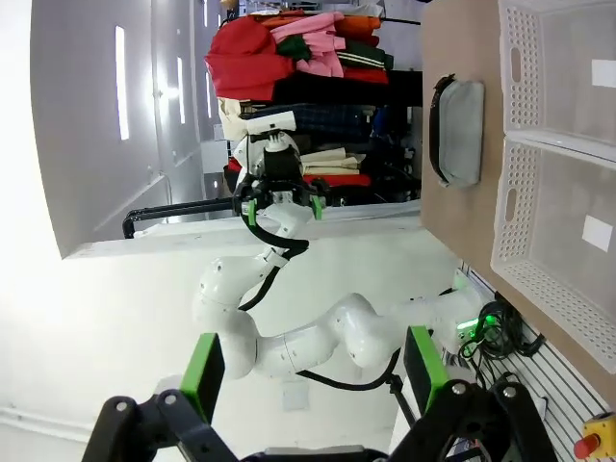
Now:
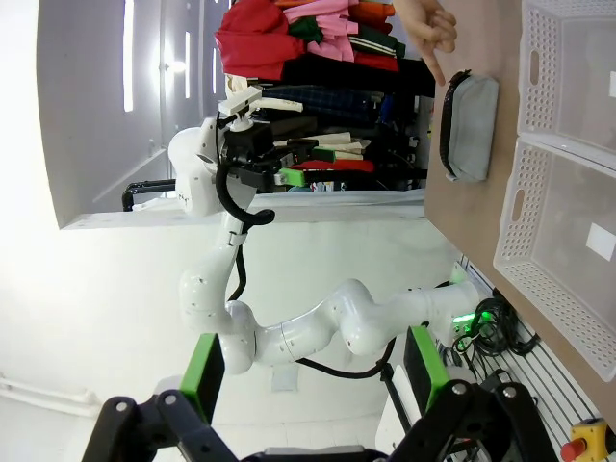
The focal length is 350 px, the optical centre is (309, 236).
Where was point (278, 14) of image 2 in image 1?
[266, 35]
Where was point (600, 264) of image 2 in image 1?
[598, 255]
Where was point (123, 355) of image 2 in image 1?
[132, 382]
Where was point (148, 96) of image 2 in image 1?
[144, 124]
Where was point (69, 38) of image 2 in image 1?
[62, 69]
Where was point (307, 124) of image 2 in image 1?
[301, 143]
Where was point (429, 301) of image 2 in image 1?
[432, 309]
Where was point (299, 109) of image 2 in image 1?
[293, 128]
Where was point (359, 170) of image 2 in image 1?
[356, 185]
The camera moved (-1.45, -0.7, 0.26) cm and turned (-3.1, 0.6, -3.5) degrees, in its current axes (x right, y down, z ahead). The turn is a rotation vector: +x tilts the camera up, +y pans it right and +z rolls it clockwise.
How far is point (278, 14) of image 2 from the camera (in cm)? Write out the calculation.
Match in image 1: (266, 35)
Lens distortion: too large to triangulate
Estimated depth: about 146.0 cm
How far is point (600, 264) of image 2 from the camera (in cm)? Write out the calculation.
Match in image 1: (598, 255)
Lens distortion: too large to triangulate
Estimated depth: about 35.3 cm
